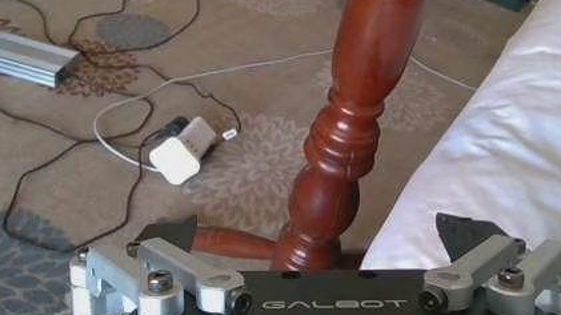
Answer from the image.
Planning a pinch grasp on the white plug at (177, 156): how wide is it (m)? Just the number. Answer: 0.10
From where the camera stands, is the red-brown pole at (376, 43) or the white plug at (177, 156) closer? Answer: red-brown pole
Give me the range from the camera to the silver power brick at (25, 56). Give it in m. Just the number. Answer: 1.46
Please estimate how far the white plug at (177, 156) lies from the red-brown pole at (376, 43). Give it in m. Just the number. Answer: 0.71
